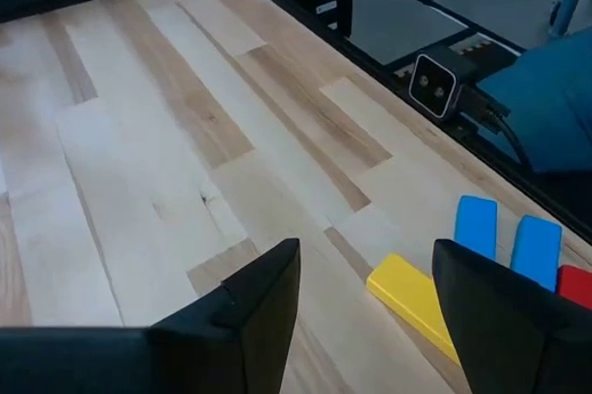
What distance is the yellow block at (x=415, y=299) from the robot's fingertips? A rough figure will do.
About 115 millimetres straight-line.

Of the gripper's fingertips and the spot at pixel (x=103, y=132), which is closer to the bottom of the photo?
The gripper's fingertips are closer to the bottom edge than the spot at pixel (x=103, y=132).

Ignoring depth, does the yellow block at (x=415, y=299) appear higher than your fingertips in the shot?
No.

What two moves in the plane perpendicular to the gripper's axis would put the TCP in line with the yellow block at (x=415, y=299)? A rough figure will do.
It's 35 millimetres right and 74 millimetres down in the gripper's frame.

